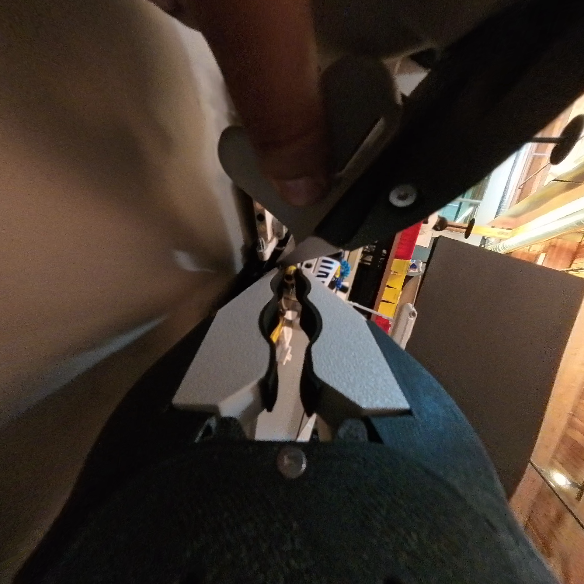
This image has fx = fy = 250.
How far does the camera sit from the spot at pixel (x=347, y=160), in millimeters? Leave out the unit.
75

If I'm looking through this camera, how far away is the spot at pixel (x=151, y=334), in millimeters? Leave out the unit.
115

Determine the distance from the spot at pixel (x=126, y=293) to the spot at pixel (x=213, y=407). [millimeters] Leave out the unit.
65

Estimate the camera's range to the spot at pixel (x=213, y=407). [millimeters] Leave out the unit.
64

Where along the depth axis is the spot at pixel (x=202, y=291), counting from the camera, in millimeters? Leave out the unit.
139

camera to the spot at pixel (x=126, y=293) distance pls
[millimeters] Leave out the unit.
99

